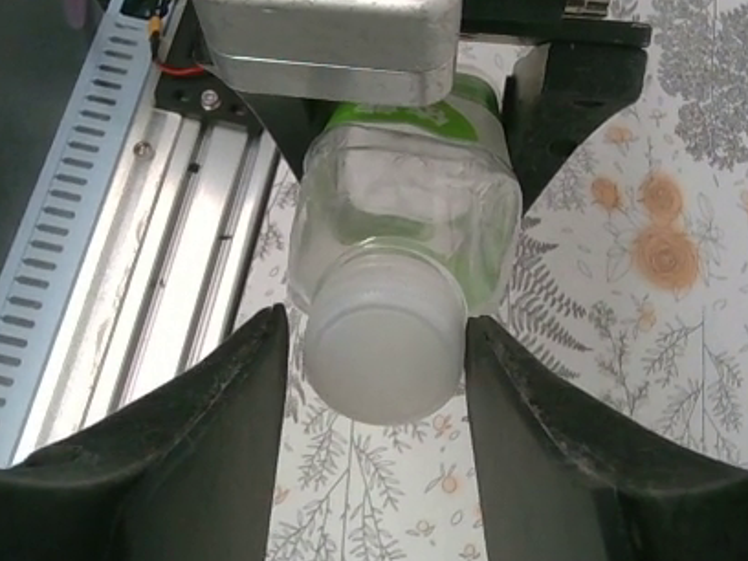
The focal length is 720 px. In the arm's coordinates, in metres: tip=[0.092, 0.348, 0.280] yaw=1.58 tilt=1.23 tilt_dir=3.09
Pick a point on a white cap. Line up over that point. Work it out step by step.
White cap: pixel (385, 327)
Going straight down, the gripper lands at: (374, 330)
Gap right in the picture ≈ 0.001 m
Gap up in the picture ≈ -0.002 m
Picture right, in the arm's axes = (cos(yaw), sin(yaw)) = (cos(1.58), sin(1.58)) = (-0.009, 1.000)
Picture up, in the arm's axes = (-sin(yaw), cos(yaw)) = (-1.000, -0.009)
Move = gap right * picture right + gap up * picture up = 0.001 * (-0.009, 1.000) + (-0.002) * (-1.000, -0.009) = (0.002, 0.001) m
Target = tip + move = (0.092, 0.348) + (0.002, 0.001) = (0.094, 0.349) m
Length of the move = sqrt(0.002^2 + 0.001^2) = 0.002 m
Lined up before moving (within 0.02 m)? 0.002 < 0.02, so yes
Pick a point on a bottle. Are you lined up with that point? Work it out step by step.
Bottle: pixel (409, 195)
Going straight down, the gripper lands at: (374, 330)
Gap right in the picture ≈ 0.009 m
Gap up in the picture ≈ 0.035 m
Picture right, in the arm's axes = (cos(yaw), sin(yaw)) = (cos(1.58), sin(1.58)) = (-0.009, 1.000)
Picture up, in the arm's axes = (-sin(yaw), cos(yaw)) = (-1.000, -0.009)
Move = gap right * picture right + gap up * picture up = 0.009 * (-0.009, 1.000) + 0.035 * (-1.000, -0.009) = (-0.035, 0.009) m
Target = tip + move = (0.092, 0.348) + (-0.035, 0.009) = (0.057, 0.357) m
Length of the move = sqrt((-0.035)^2 + 0.009^2) = 0.036 m
Lined up (within 0.02 m)? 0.036 >= 0.02, so no
